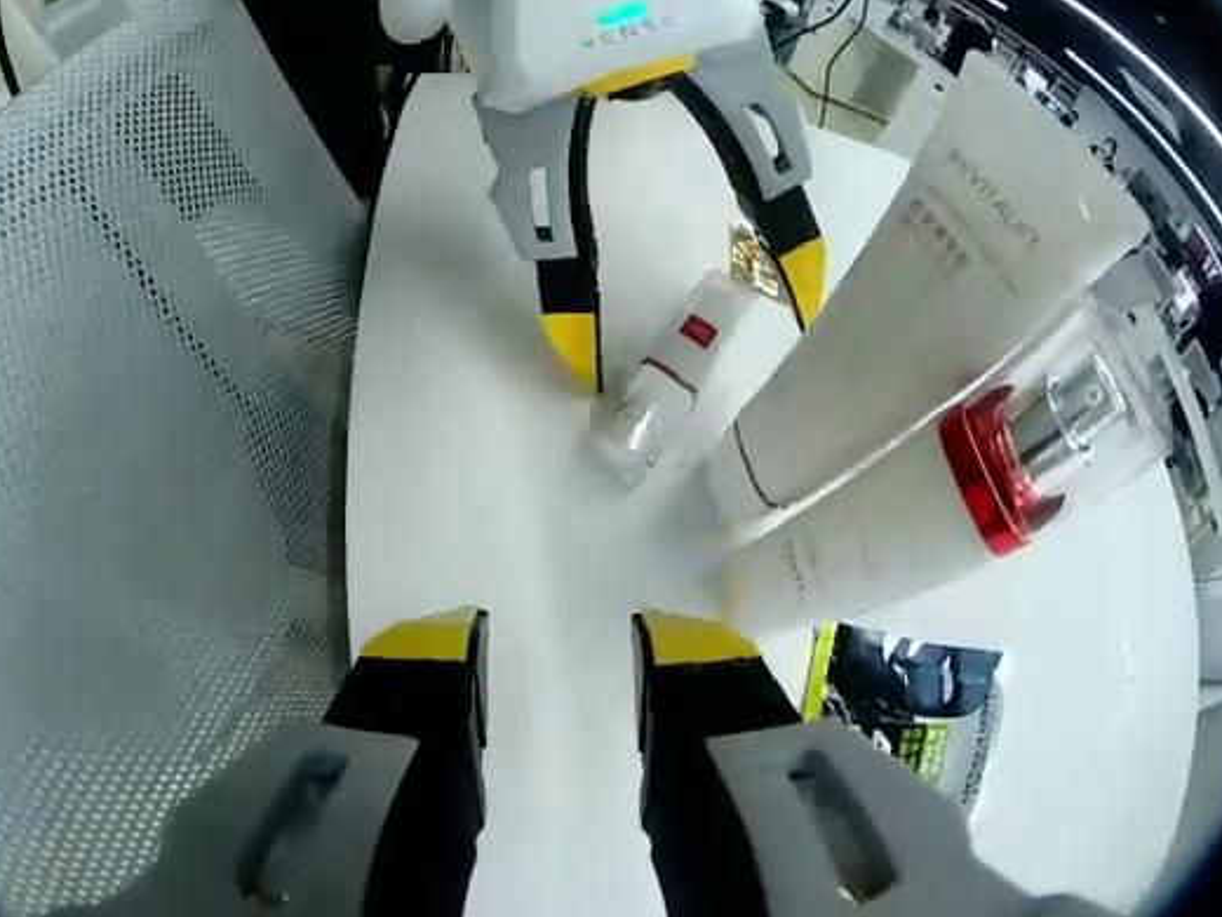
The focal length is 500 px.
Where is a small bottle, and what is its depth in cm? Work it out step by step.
Position in the image: (635, 426)
Edges: (646, 355), (696, 393)
Span in pixels = sqrt((696 - 646)^2 + (393 - 355)^2) = 63 px
Physical span: about 2.6 cm
Distance from the camera = focal length * physical span / span in pixels = 500 * 2.6 / 63 = 20.6 cm
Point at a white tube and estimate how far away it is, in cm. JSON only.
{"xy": [887, 344], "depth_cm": 11.0}
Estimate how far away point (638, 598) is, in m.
0.175
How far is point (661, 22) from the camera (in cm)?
7.1
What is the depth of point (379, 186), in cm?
28.0
